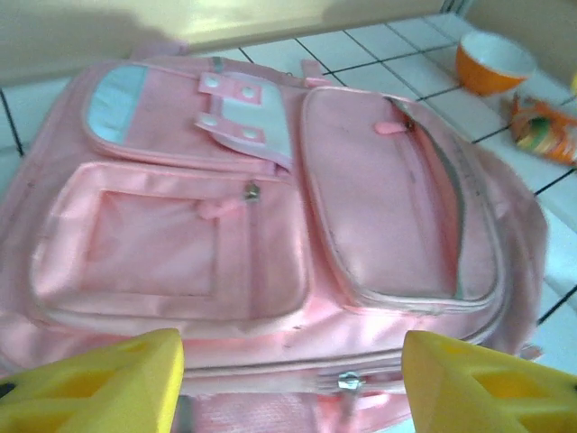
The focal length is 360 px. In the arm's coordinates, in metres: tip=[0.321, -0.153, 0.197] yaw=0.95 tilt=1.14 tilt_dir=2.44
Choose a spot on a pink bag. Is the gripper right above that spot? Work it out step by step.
Pink bag: pixel (293, 221)
Spot straight below the gripper: (254, 417)
Offset right in the picture ≈ 0.019 m
Offset up in the picture ≈ 0.119 m
Picture right, in the arm's axes = (cos(yaw), sin(yaw)) = (cos(0.95), sin(0.95)) = (0.582, 0.813)
Picture up, in the arm's axes = (-sin(yaw), cos(yaw)) = (-0.813, 0.582)
Move = offset right * picture right + offset up * picture up = 0.019 * (0.582, 0.813) + 0.119 * (-0.813, 0.582) = (-0.086, 0.085) m
Goal = tip + move = (0.321, -0.153) + (-0.086, 0.085) = (0.235, -0.068) m
Distance to move = sqrt((-0.086)^2 + 0.085^2) = 0.121 m
Lined up (within 0.02 m)? 0.121 >= 0.02, so no
